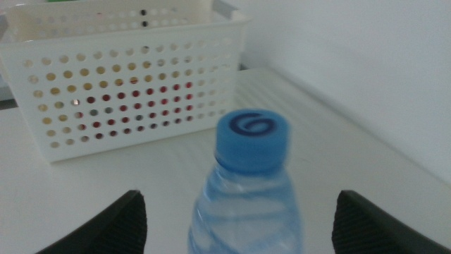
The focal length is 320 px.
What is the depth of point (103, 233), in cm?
8.4
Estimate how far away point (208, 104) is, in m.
0.41
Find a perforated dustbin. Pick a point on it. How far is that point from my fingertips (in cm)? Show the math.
Where the fingertips would meet: at (242, 211), depth ~ 11.9 cm
Perforated dustbin: at (120, 77), depth ~ 33.2 cm
Ahead = object depth - fingertip depth = 33.2 - 11.9 = 21.3 cm
Right of the fingertips ~ -11.6 cm
Down from the fingertips ~ -8.2 cm
Straight-line distance = sqrt(ahead**2 + right**2 + down**2) = sqrt(21.3**2 + (-11.6)**2 + (-8.2)**2) = 25.6 cm
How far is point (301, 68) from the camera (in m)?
0.55
